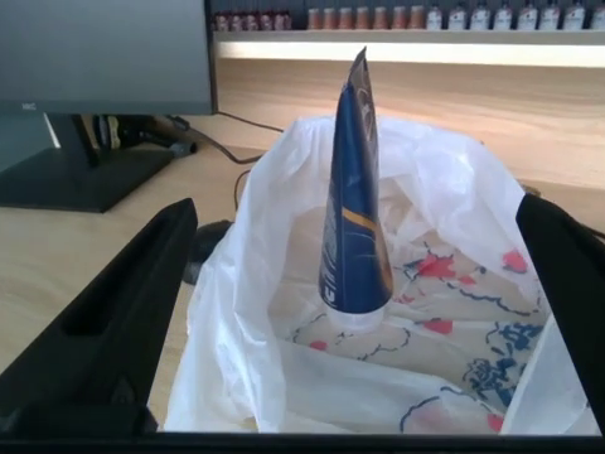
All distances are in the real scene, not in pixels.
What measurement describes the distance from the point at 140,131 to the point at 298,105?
0.272m

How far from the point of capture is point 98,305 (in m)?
0.082

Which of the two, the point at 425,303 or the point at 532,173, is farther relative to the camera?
the point at 532,173

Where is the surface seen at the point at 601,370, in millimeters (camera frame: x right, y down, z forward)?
(61, 29, 80)

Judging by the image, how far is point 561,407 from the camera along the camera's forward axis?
21.8 cm

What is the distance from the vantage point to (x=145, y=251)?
0.096 m

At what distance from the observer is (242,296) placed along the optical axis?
0.266 m

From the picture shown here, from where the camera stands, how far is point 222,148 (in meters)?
0.649

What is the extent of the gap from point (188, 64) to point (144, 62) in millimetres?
56

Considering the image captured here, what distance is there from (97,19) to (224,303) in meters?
0.406

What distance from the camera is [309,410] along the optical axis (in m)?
0.247

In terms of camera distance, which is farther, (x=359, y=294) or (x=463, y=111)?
(x=463, y=111)

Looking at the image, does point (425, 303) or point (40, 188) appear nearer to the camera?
point (425, 303)

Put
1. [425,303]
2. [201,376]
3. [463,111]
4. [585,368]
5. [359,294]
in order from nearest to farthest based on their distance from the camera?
[585,368] → [201,376] → [359,294] → [425,303] → [463,111]

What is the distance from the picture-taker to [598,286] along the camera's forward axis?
83 mm

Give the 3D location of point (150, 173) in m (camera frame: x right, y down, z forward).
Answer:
(-0.211, -0.074, 0.588)

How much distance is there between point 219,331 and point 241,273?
0.129 ft

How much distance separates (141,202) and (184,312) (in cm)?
23.5

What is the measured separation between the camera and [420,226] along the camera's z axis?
39.3 cm

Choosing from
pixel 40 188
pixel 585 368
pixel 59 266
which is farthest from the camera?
pixel 40 188

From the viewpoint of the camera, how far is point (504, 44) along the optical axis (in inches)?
14.34

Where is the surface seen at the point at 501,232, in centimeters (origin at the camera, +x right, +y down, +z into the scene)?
(17.0, 0.5, 34.4)

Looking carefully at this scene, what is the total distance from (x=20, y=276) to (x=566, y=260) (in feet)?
1.528
